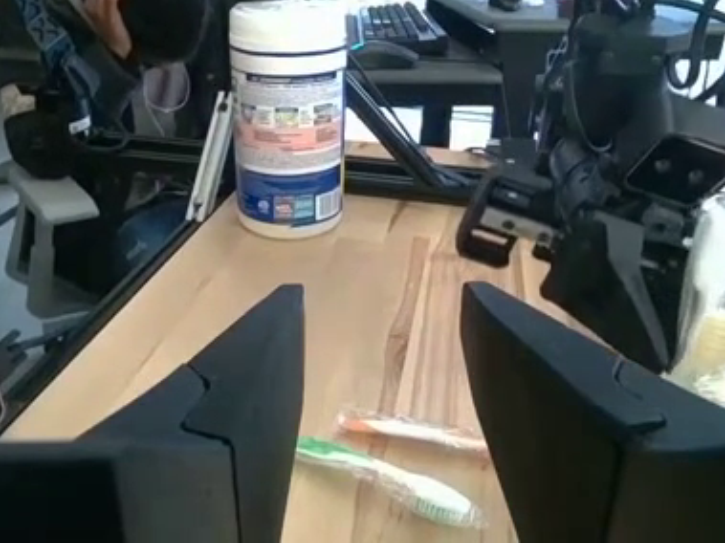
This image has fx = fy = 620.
### Planning a pinch grasp on the container: how wide is it?
(A) 159 mm
(B) 98 mm
B

### Depth to the toothbrush at (429, 498), please.
(A) 319 mm
(B) 186 mm
(C) 108 mm
A

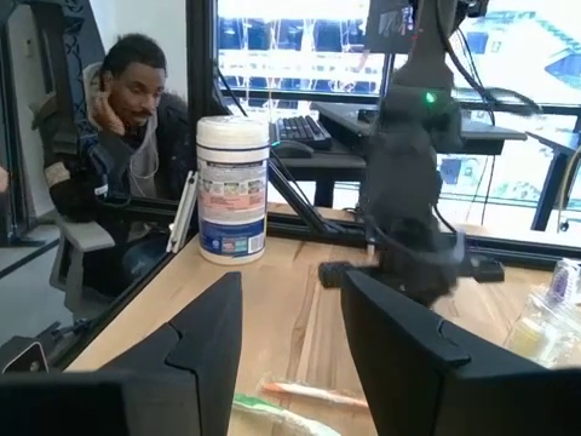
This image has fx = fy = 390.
### Depth to the container at (233, 137), please.
(A) 249 mm
(B) 537 mm
B

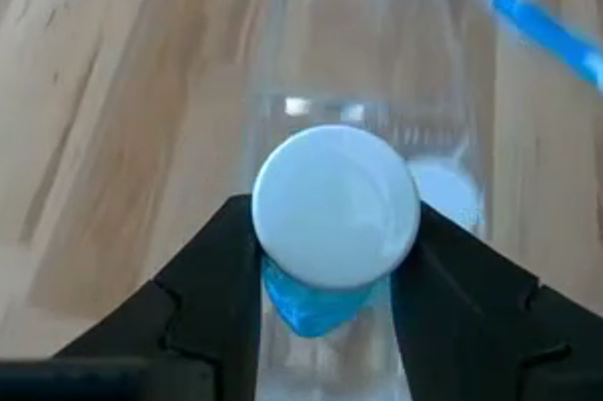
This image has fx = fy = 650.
### Depth to the white cap at (333, 191), please.
(A) 86 mm
(B) 121 mm
A

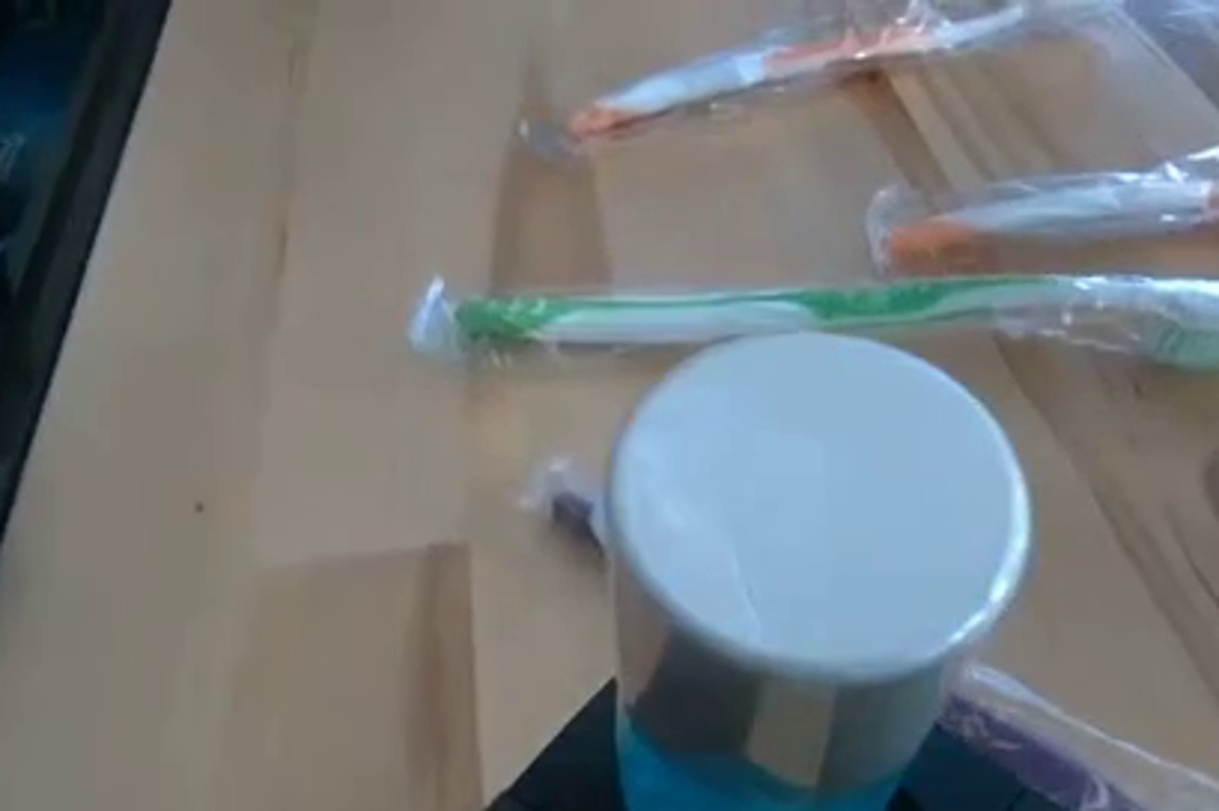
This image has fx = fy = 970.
### Depth to the white cap, please.
(A) 35 mm
(B) 51 mm
B

